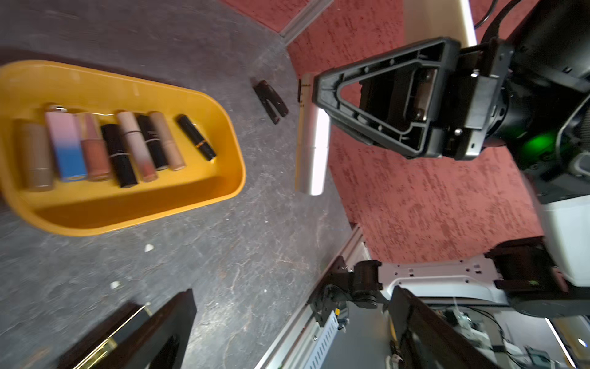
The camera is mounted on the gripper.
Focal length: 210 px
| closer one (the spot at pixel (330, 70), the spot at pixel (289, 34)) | spot at pixel (330, 70) |
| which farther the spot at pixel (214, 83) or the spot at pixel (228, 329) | spot at pixel (214, 83) |
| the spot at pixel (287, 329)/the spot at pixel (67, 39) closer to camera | spot at pixel (67, 39) |
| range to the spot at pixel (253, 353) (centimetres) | 34.7 |
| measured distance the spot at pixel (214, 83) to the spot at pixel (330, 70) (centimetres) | 39.8 |
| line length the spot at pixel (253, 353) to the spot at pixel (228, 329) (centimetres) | 6.7 |
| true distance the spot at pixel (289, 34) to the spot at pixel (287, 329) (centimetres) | 88.1 |
